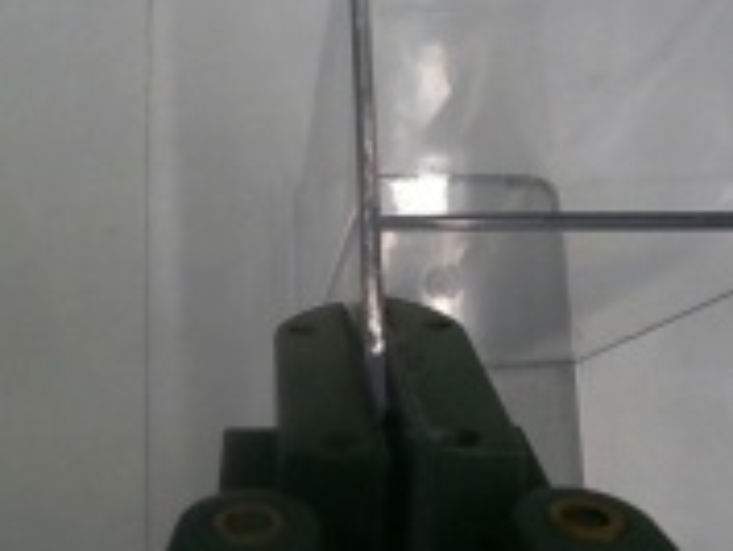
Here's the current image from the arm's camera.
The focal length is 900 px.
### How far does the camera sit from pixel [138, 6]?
About 205 millimeters

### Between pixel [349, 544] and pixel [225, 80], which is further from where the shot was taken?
Pixel [225, 80]

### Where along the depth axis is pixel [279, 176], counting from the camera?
About 199 millimeters

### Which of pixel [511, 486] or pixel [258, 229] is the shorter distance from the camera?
Pixel [511, 486]

